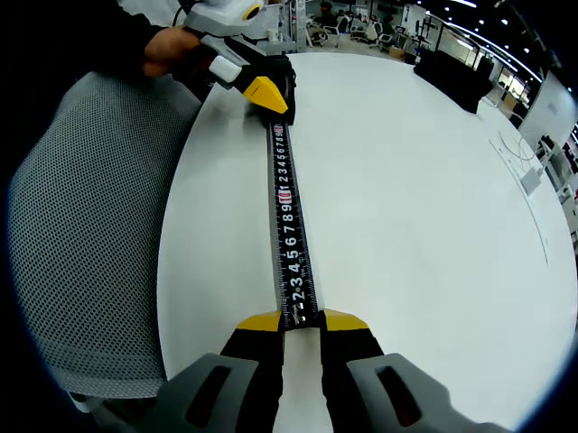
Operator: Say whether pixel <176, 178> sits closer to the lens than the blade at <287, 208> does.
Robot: no
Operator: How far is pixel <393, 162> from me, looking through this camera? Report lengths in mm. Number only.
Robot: 185
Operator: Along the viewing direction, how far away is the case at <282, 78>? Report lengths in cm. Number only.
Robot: 17.2
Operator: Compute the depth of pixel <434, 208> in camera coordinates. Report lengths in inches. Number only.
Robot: 6.2
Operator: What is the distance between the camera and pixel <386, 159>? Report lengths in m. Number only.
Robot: 0.187
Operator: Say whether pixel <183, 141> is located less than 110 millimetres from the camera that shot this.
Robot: no
